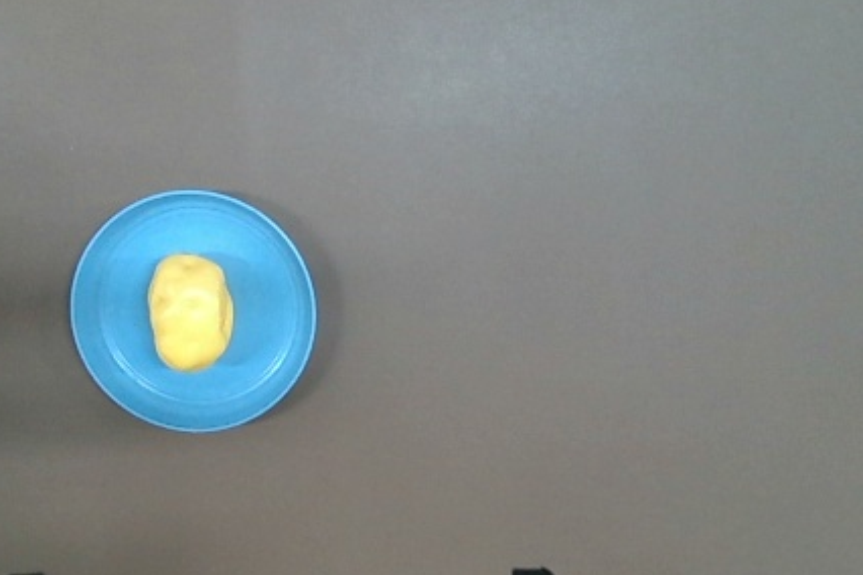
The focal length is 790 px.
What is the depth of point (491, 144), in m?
0.620
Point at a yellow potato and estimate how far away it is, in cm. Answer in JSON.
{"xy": [191, 304], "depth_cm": 59.3}
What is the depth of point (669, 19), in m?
0.600
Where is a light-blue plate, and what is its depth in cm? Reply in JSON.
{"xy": [199, 223], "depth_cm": 62.9}
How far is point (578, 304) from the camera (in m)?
0.642
